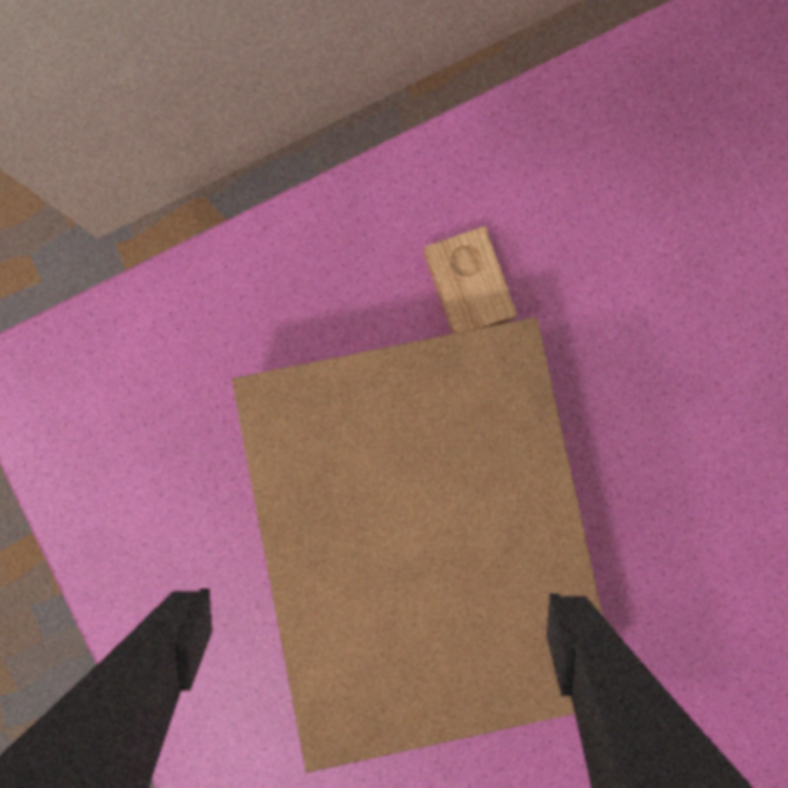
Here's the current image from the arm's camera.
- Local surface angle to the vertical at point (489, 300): 90 deg
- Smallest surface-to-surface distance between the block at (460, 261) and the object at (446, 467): 0.2 inches
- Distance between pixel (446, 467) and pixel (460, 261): 5.7 inches
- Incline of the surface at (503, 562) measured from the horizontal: 0 deg
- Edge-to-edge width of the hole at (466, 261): 0.8 inches
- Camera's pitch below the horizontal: 86 deg
